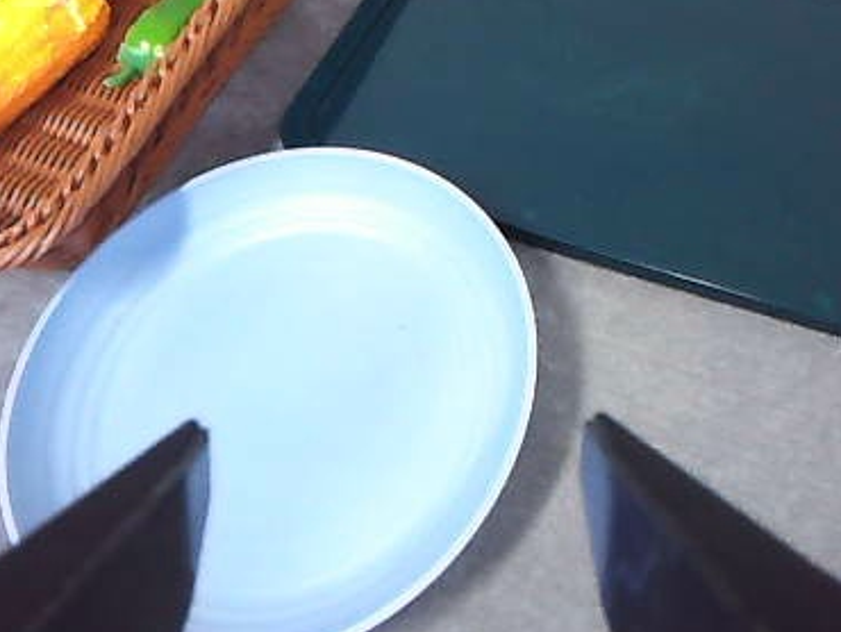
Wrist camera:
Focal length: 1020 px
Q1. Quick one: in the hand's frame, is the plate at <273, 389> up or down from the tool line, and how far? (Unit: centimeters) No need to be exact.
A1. The gripper should go 13cm down.

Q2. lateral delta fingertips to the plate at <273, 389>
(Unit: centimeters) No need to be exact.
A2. About 5cm left.

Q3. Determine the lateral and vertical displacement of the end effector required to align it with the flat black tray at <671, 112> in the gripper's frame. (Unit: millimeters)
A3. You'd move 110mm right and 41mm down.

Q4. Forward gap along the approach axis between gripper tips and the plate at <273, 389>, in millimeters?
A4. The plate at <273, 389>: 231mm.

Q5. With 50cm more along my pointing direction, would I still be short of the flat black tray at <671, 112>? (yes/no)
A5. no

